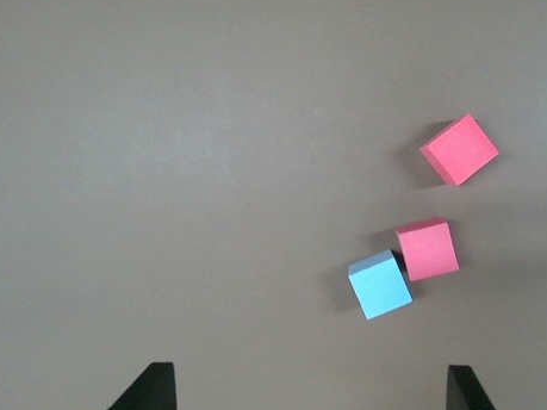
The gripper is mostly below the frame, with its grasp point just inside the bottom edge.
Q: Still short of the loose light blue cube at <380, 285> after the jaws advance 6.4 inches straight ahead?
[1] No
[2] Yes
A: [2] Yes
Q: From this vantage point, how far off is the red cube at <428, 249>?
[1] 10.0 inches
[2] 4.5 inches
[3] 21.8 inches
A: [3] 21.8 inches
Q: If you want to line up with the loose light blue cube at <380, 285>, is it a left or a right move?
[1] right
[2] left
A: [1] right
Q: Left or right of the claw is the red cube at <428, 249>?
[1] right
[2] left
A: [1] right
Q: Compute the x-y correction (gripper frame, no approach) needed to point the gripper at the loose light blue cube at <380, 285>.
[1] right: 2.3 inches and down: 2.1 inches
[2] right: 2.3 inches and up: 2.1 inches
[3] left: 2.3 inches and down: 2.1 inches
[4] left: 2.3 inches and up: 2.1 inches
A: [1] right: 2.3 inches and down: 2.1 inches
